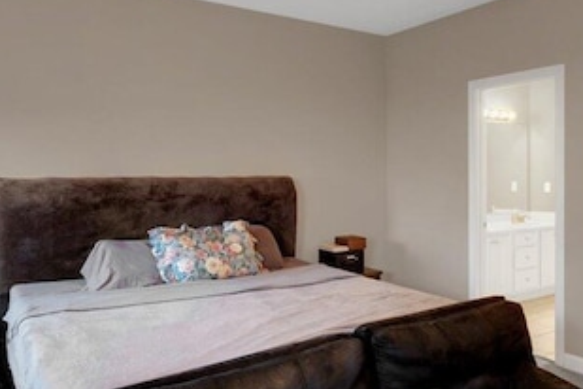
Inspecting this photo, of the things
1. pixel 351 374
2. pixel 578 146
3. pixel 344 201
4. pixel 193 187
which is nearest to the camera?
pixel 351 374

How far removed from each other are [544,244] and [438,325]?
3869 millimetres

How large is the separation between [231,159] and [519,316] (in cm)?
268

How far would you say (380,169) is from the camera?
16.7 ft

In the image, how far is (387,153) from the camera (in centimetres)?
512

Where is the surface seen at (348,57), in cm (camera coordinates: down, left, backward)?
(-131, -56, -489)

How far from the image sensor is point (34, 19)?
3.59m

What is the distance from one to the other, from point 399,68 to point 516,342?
337cm

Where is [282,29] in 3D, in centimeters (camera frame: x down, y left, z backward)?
(-144, 6, -451)

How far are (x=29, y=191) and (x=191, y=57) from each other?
1504mm

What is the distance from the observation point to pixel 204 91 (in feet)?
13.7

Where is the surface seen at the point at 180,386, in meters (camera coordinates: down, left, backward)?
(0.56, 0.32, -1.58)

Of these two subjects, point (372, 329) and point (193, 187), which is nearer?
point (372, 329)

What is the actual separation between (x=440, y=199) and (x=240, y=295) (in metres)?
2.32

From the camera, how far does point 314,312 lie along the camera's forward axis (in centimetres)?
256

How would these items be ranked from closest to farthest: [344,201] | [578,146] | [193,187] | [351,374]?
[351,374] → [578,146] → [193,187] → [344,201]

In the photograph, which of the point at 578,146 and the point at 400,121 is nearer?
the point at 578,146

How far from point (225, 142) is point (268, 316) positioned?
6.77 ft

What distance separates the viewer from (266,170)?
446cm

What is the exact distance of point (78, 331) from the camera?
234cm

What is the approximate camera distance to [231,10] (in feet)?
14.0

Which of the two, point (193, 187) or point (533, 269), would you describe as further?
point (533, 269)

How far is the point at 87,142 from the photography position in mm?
3769
